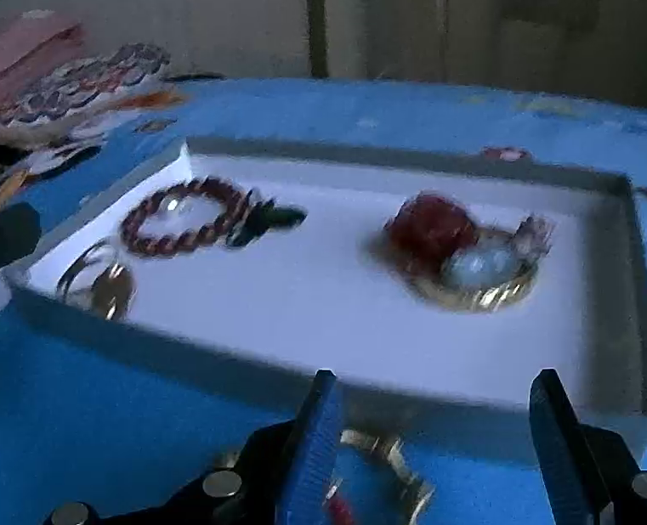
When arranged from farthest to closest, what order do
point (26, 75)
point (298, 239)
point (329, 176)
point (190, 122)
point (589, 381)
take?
point (26, 75)
point (190, 122)
point (329, 176)
point (298, 239)
point (589, 381)

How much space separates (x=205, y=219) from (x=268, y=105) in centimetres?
22.0

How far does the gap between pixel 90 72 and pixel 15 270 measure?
2.547 ft

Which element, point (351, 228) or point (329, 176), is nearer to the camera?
point (351, 228)

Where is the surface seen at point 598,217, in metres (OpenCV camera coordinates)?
(0.150, -0.025, 0.260)

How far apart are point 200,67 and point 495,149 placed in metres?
0.986

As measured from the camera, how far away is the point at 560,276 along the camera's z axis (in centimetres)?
23.2

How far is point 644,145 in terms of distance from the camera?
36.4cm

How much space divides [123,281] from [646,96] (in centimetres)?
92.9

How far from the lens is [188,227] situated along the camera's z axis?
0.317 m

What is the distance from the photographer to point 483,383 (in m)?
0.189

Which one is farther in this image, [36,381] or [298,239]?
[298,239]

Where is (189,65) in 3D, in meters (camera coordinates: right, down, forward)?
(-0.341, -0.465, 1.182)

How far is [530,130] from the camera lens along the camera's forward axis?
1.316ft

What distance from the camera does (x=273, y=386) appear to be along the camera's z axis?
0.180m

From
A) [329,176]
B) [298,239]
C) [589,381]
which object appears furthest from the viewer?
[329,176]

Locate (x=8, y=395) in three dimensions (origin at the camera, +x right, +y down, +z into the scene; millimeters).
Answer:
(-155, 62, 215)

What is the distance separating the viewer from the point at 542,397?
0.102 meters

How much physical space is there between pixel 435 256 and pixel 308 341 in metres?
0.068

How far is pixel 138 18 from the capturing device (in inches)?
45.90

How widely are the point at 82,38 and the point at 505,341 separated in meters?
1.464

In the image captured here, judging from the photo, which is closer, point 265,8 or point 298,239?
point 298,239

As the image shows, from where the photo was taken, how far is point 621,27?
75.6cm
